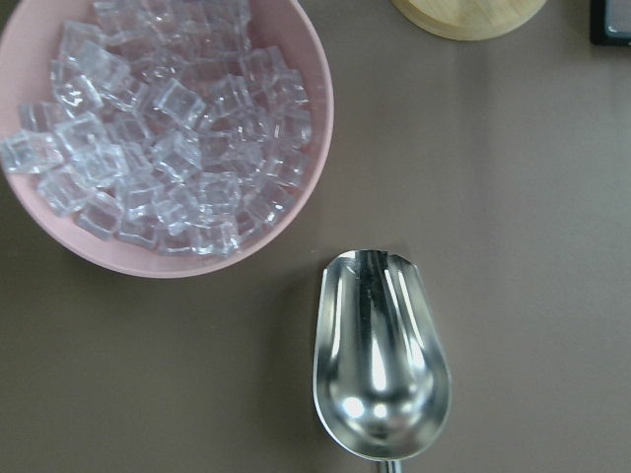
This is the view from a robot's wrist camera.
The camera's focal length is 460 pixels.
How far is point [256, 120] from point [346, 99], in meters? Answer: 0.088 m.
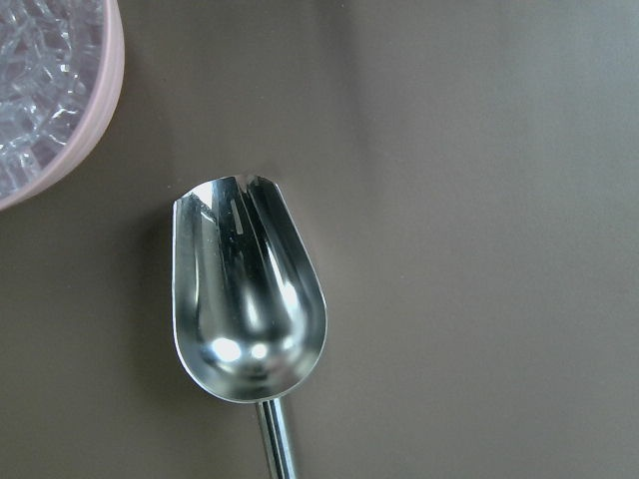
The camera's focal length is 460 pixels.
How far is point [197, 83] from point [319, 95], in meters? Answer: 0.085 m.
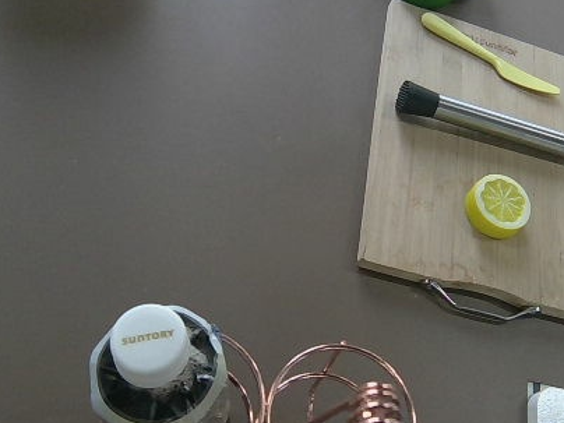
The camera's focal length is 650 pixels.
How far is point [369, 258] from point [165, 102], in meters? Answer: 0.233 m.
